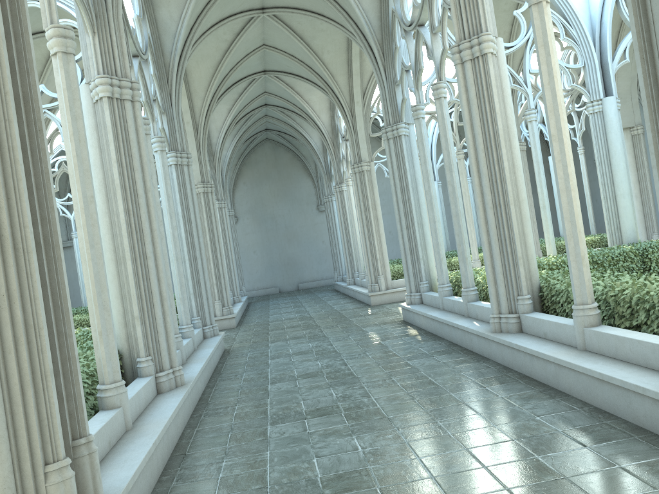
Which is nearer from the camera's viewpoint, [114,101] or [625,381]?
[625,381]

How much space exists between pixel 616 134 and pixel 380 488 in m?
10.7

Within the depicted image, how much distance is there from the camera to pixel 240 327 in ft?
50.8

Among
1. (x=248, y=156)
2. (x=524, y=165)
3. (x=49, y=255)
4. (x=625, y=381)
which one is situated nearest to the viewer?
(x=49, y=255)

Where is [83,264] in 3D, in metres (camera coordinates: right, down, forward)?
(-2.22, 0.16, 5.17)

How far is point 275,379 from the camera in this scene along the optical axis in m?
8.10

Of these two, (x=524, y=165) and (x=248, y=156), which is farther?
(x=248, y=156)

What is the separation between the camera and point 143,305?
6.60 m

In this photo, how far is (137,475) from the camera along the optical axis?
4.06 m

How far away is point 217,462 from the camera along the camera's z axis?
501cm

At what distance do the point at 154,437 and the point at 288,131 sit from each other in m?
21.0

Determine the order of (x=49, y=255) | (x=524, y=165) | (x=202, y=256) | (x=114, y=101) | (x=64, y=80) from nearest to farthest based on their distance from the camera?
(x=49, y=255) < (x=64, y=80) < (x=114, y=101) < (x=202, y=256) < (x=524, y=165)

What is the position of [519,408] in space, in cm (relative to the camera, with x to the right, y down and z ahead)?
(176, 149, 527)

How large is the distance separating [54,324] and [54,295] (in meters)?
0.17

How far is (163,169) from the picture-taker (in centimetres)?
973

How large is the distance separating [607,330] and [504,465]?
6.51 feet

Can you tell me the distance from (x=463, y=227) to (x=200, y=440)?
519 centimetres

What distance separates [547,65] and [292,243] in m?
23.6

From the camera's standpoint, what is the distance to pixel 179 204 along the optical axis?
11.1 metres

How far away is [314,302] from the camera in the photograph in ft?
65.5

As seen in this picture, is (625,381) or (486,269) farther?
(486,269)

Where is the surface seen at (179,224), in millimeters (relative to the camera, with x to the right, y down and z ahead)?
(-2918, -446, 11131)

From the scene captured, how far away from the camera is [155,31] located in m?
10.9
